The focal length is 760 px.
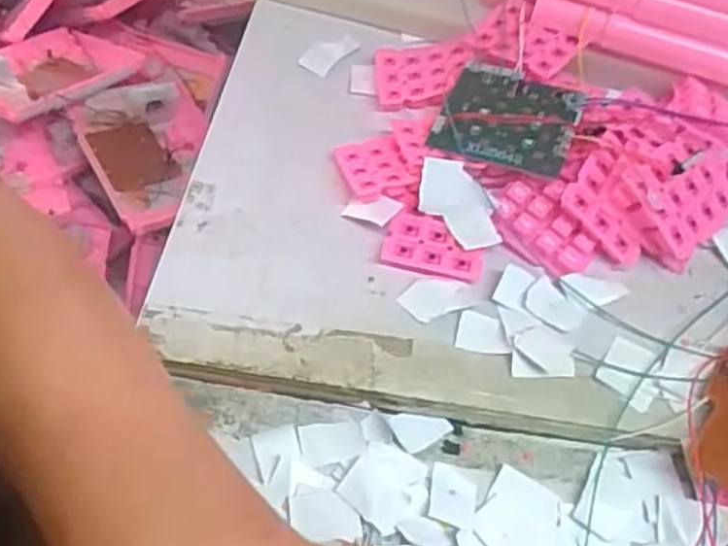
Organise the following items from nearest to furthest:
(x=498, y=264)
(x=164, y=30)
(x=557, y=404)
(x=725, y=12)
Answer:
(x=557, y=404), (x=498, y=264), (x=725, y=12), (x=164, y=30)

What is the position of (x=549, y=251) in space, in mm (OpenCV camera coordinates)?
(93, -11, 391)

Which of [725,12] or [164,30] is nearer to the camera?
[725,12]

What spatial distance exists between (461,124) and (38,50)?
1.893 feet

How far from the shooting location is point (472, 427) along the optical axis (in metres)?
0.357

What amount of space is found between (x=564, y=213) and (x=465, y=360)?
9.7 cm

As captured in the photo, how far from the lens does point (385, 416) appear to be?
1.177 feet

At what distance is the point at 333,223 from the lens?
0.407m

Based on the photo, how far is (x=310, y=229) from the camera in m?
0.406

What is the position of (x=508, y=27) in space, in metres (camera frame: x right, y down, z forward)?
(0.087, -0.149, 0.466)

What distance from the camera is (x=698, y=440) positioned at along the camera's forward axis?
13.25 inches

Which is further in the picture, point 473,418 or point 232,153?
point 232,153

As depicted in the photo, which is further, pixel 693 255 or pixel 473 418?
pixel 693 255

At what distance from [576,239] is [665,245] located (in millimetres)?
42

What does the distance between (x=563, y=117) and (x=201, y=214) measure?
0.665 feet

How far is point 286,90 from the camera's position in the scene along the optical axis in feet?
1.542

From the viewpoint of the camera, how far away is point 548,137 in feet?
1.347

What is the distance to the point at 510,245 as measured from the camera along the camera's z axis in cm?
39.4

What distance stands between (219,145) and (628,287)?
23.6 centimetres

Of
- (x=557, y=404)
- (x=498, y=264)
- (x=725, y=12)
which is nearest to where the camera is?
(x=557, y=404)

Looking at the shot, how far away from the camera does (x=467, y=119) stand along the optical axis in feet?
1.371

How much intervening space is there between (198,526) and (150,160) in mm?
598

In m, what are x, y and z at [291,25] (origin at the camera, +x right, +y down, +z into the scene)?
(-0.050, -0.167, 0.512)
